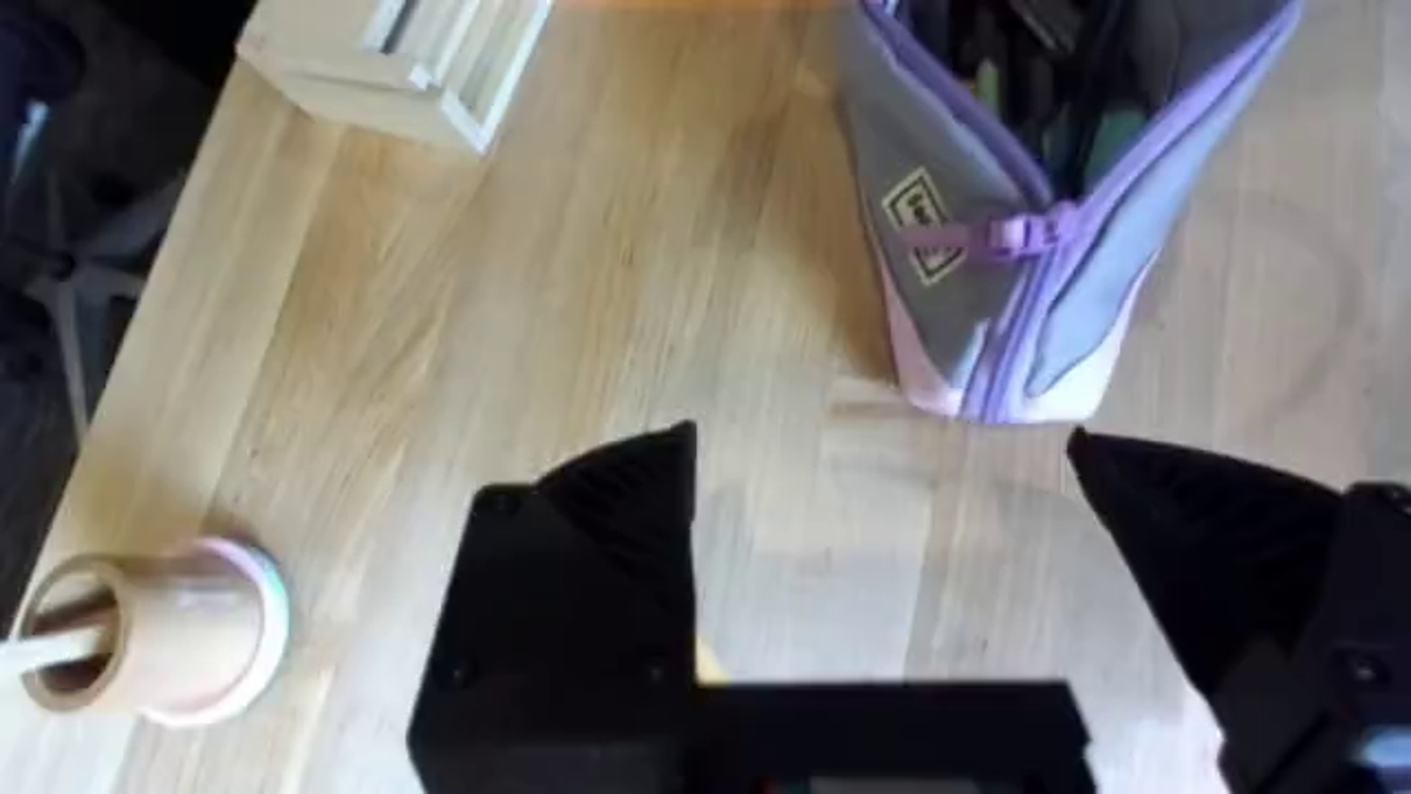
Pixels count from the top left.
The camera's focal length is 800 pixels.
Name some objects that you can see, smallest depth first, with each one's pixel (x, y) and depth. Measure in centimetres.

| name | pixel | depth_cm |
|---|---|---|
| gray purple pencil case | [1010, 292] | 25.2 |
| white stick | [93, 636] | 29.9 |
| wooden cup | [197, 634] | 31.2 |
| office chair | [73, 287] | 129.4 |

